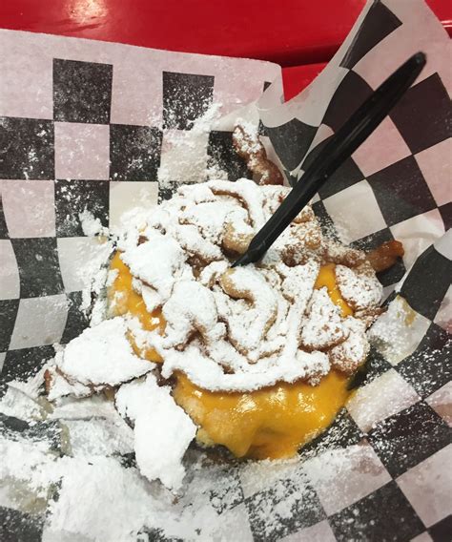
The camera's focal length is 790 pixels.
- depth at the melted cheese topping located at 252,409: 0.334 m
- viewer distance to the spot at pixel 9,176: 0.372 m
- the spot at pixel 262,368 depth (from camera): 0.336 m
